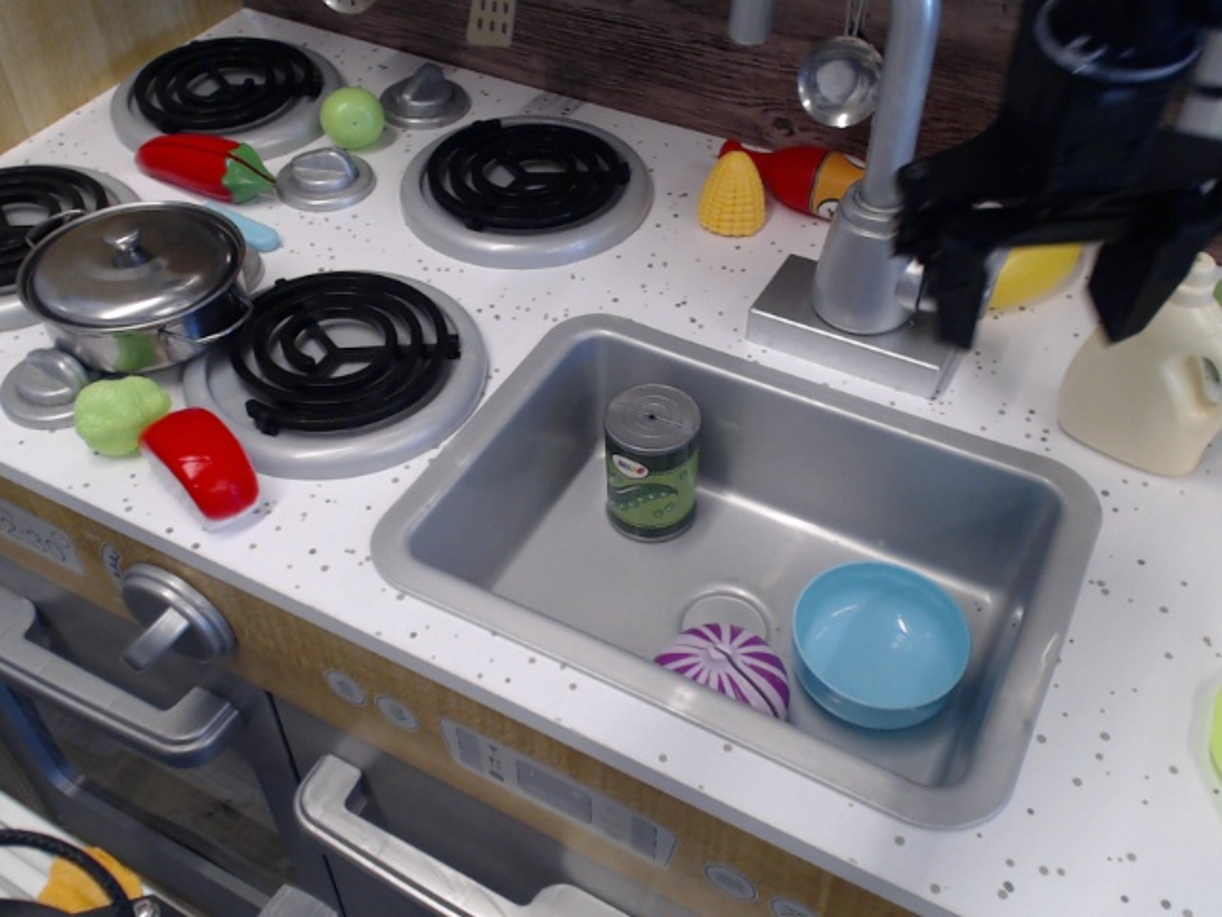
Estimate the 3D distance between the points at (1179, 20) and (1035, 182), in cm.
5.7
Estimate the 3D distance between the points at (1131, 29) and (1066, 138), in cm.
3.4
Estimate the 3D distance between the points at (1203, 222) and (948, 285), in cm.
7.4
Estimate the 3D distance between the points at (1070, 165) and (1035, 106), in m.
0.020
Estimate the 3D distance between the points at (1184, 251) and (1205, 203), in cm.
1.7
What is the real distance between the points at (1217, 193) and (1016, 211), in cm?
5.7
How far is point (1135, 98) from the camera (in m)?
0.303
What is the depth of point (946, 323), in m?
0.367
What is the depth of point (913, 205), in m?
0.341
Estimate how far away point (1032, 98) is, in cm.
32.8
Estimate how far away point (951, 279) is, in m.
0.350
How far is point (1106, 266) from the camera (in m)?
0.379
